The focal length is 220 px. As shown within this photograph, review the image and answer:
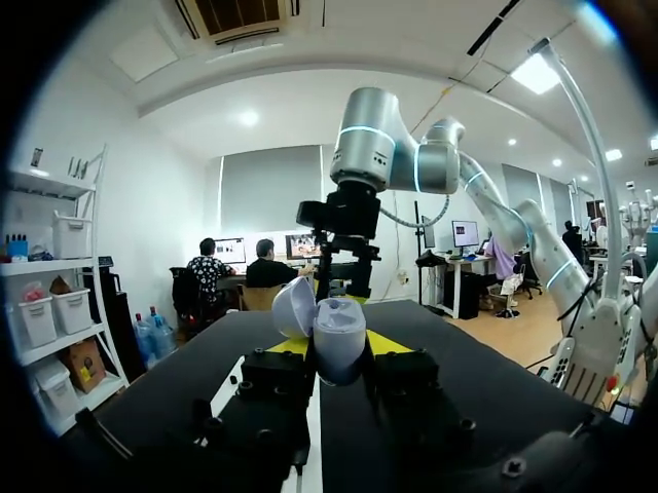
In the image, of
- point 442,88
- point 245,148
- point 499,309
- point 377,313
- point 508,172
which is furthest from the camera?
point 508,172

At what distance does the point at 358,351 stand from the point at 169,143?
309.5 centimetres

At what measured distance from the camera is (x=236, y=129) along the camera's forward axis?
2.169 m

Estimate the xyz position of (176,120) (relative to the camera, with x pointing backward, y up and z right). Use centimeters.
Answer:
(-156.0, 144.5, -180.6)

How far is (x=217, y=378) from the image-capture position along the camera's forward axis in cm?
28.6

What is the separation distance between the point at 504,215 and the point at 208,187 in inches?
141.16

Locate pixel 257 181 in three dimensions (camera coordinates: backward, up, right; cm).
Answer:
(-290.8, 101.8, -119.4)

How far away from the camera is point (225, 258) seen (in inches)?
102.30

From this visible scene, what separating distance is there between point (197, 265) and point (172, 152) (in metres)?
1.558

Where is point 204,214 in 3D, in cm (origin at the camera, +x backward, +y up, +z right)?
(-284.6, 56.3, -208.0)

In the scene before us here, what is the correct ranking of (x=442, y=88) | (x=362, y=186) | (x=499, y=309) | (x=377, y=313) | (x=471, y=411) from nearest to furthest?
1. (x=471, y=411)
2. (x=362, y=186)
3. (x=377, y=313)
4. (x=442, y=88)
5. (x=499, y=309)

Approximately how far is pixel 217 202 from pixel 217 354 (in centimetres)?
310.2

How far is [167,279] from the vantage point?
6.266 ft

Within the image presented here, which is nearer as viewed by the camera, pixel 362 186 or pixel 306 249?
pixel 362 186

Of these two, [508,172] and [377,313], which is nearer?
[377,313]

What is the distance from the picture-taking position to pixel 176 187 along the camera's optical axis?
212.7 cm

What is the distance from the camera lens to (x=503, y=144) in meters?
2.429

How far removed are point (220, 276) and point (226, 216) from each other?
46.83 inches

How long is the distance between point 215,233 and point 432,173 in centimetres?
322.1

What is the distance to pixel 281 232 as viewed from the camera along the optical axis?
2.907 m

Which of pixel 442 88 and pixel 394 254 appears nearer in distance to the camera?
pixel 442 88

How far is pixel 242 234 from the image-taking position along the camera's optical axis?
287.8 cm

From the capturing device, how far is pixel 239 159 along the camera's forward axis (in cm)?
289.8
